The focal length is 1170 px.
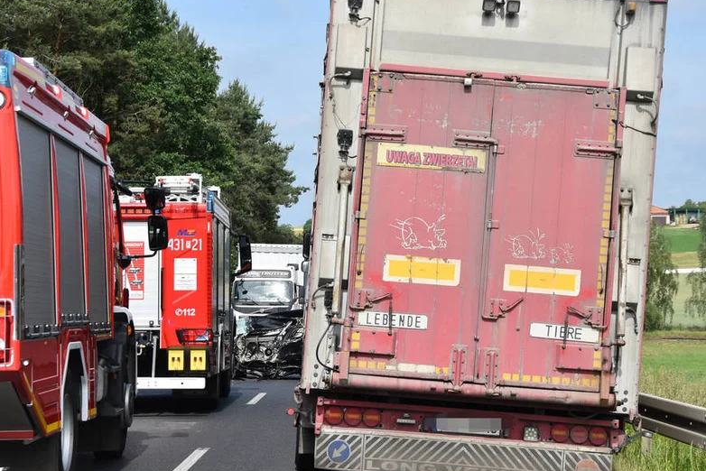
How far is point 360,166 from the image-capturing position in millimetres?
9155

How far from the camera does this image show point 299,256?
35174 mm

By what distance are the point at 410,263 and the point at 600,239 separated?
1.49 meters

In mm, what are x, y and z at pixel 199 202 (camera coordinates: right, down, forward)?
(-2355, -505, 17924)

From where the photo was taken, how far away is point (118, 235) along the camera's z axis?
12379mm

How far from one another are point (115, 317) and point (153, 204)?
1237 millimetres

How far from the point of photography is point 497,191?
9.10 metres

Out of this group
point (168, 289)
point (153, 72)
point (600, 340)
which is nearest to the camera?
point (600, 340)

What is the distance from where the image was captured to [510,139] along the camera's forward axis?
9148 millimetres

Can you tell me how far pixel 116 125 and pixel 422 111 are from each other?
43.1 meters

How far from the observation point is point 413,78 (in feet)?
30.4

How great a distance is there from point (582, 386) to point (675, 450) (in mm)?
2960

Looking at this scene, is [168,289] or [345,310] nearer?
[345,310]

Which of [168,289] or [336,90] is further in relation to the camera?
[168,289]

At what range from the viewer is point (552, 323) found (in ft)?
29.4

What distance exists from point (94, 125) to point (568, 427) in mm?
5039

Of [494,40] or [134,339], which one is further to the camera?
[134,339]

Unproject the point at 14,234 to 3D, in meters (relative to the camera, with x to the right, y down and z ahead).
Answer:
(-2.14, -0.01, 7.42)

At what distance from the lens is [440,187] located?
9133 millimetres

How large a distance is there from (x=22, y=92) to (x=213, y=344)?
10237 mm

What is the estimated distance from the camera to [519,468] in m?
9.07

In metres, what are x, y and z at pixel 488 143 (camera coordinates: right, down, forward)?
(1.07, -0.73, 9.14)

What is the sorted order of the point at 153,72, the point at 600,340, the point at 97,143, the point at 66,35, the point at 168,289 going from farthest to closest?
the point at 153,72 → the point at 66,35 → the point at 168,289 → the point at 97,143 → the point at 600,340
